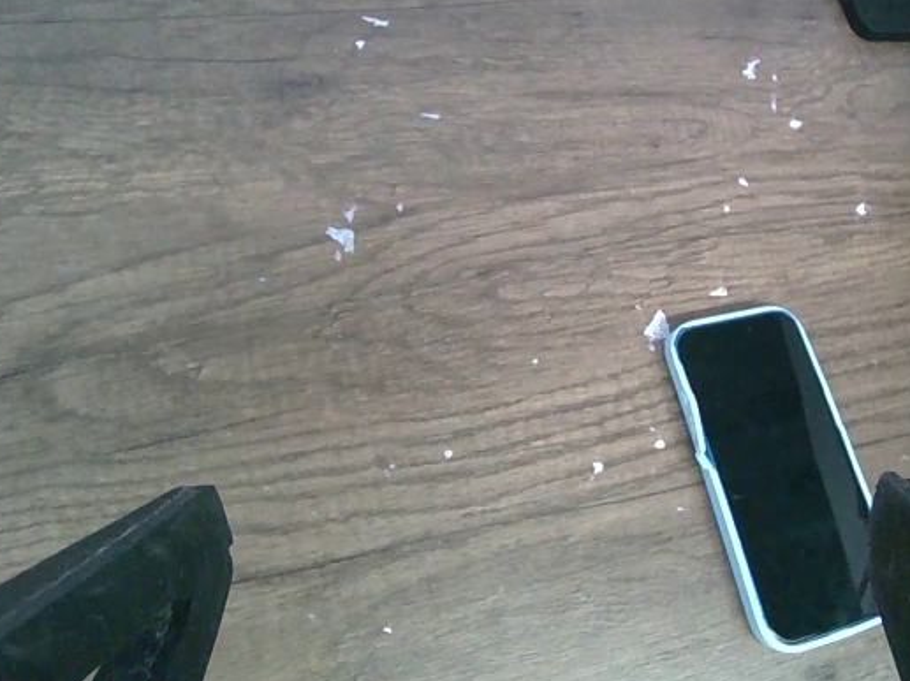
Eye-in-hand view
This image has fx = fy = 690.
Input: After going 3 inches forward, am I still short of the white phone case at (726, 523)?
Options: No | Yes
Output: Yes
Input: Say whether the white phone case at (726, 523) is left of the gripper.
Options: Yes | No
Output: No
